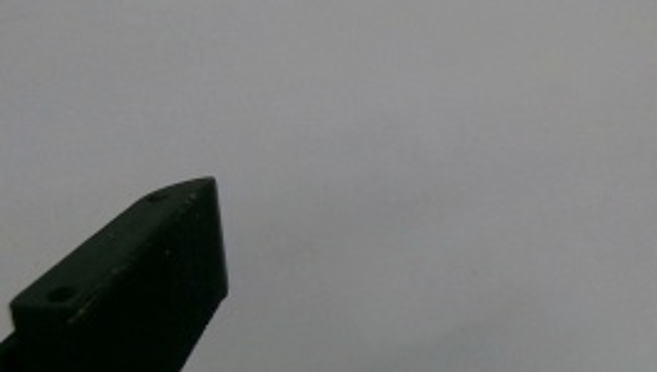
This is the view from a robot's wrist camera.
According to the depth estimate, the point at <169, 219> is eight centimetres from the camera.
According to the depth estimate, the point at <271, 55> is twenty-seven centimetres from the camera.
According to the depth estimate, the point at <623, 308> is seventeen centimetres from the camera.
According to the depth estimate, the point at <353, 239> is nineteen centimetres from the camera.
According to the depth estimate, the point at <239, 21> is thirty centimetres from the camera.
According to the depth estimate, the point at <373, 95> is twenty-five centimetres from the camera.
